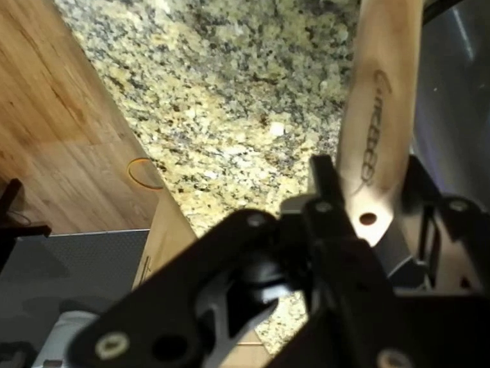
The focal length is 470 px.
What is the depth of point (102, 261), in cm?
249.7
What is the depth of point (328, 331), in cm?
8.6
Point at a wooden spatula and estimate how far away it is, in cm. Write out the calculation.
Location: (378, 119)
Endpoints: (352, 72), (416, 80)
Apparent size = sqrt((416 - 352)**2 + (80 - 72)**2) = 64 px
True size ~ 2.0 cm
Depth = focal length * true size / apparent size = 470 * 2.0 / 64 = 14.7 cm
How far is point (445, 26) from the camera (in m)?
0.258
